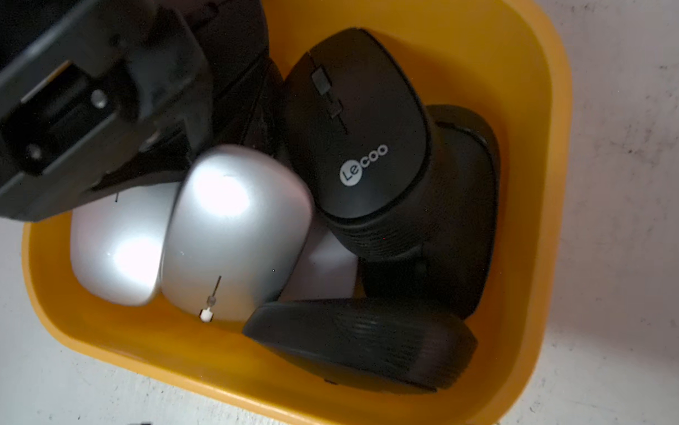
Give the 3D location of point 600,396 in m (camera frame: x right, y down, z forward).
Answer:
(0.116, 0.077, 0.173)

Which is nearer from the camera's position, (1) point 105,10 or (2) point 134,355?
(1) point 105,10

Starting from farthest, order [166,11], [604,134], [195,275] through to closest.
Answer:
[604,134] > [195,275] > [166,11]

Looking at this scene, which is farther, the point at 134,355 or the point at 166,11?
the point at 134,355

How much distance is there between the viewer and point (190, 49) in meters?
0.108

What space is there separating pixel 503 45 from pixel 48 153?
0.159m

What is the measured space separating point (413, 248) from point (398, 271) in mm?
18

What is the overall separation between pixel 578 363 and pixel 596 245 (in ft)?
0.167

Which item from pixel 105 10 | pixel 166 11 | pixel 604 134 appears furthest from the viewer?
pixel 604 134

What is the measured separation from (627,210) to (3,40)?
228mm

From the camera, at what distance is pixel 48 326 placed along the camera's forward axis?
0.175 metres

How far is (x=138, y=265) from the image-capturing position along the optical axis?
0.593ft

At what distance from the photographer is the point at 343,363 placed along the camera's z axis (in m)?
0.138

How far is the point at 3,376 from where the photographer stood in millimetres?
268

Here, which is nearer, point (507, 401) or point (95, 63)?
point (95, 63)

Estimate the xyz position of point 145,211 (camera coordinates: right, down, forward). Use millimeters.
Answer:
(-97, 0, 179)

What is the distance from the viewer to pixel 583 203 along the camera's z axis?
18.5cm

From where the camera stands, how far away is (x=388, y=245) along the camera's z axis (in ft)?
0.502

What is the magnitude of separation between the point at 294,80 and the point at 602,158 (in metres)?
0.147

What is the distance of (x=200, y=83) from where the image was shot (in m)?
0.114

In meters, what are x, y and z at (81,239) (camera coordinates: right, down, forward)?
(-0.136, 0.013, 0.184)

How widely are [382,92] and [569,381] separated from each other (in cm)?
14.9

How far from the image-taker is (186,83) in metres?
0.109
